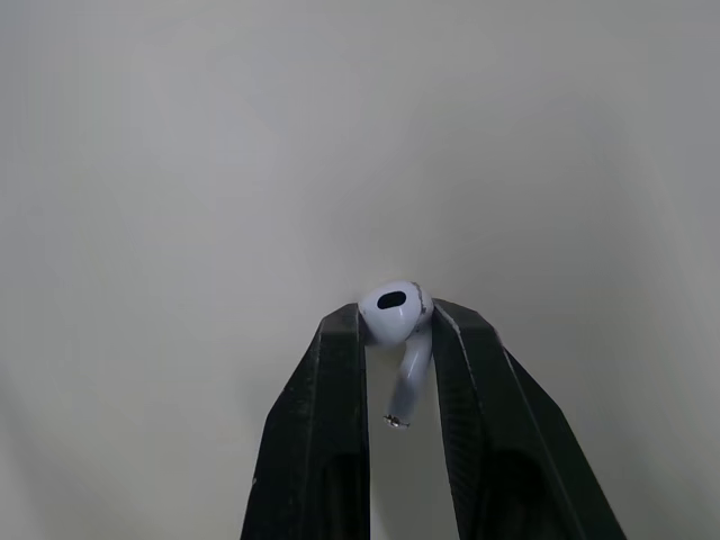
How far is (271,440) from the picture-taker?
6.3 cm

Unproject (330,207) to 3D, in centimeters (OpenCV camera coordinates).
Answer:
(-0.7, -1.5, 10.0)

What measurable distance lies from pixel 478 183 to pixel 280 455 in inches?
2.70

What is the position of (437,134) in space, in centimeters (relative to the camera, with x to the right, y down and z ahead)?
(1.7, -3.1, 9.8)

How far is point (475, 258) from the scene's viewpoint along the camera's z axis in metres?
0.097

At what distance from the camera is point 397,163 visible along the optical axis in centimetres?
9.8

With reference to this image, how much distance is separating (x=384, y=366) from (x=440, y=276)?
23 millimetres

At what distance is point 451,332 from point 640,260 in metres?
0.049

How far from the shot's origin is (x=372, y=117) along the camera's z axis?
0.323 ft

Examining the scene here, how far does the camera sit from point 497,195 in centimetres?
9.7

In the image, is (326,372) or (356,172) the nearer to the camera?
(326,372)

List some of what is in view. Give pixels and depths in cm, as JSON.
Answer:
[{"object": "earbud", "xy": [394, 309], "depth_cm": 9.2}]

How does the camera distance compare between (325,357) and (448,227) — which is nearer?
(325,357)

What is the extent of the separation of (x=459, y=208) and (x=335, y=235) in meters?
0.028

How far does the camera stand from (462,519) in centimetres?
7.0

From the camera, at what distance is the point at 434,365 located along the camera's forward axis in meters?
0.097

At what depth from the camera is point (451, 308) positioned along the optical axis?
9.0 centimetres
